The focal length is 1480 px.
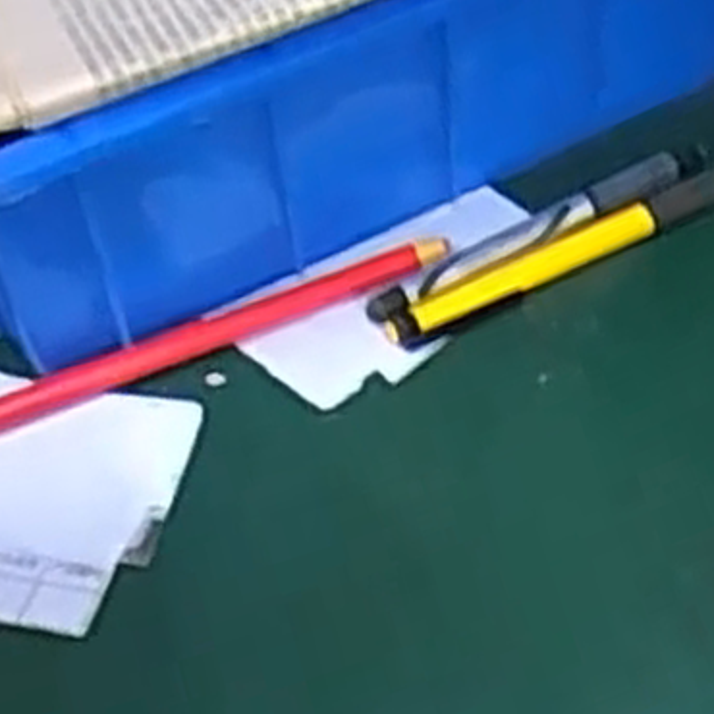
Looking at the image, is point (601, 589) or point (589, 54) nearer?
point (601, 589)

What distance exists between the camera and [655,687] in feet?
1.150

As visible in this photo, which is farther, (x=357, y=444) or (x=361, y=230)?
(x=361, y=230)

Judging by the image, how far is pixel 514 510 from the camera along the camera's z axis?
387mm

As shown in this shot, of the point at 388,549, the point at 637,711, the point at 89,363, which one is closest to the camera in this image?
the point at 637,711

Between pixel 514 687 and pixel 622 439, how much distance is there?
82 millimetres

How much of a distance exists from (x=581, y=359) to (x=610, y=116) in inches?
3.88

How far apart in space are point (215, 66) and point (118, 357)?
0.302ft

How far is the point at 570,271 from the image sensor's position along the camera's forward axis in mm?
440

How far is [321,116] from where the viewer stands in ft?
1.334

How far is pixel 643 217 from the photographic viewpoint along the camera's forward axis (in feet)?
1.457

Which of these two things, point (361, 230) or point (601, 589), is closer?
point (601, 589)

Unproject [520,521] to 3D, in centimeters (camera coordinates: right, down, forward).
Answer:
(4.3, 4.3, 38.4)

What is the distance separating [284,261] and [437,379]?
0.061 m

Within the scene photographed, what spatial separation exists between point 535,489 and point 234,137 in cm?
12.1

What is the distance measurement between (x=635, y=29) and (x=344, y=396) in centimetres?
14.3

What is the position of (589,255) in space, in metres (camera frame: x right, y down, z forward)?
(0.070, -0.031, 0.441)

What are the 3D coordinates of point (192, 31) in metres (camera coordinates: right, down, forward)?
(-0.040, -0.079, 0.369)

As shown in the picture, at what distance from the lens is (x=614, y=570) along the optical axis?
373mm

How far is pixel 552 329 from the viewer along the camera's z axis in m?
0.427

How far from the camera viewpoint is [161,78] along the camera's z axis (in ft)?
1.221

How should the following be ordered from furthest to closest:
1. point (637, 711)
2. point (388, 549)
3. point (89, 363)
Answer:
1. point (89, 363)
2. point (388, 549)
3. point (637, 711)

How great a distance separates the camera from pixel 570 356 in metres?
0.422
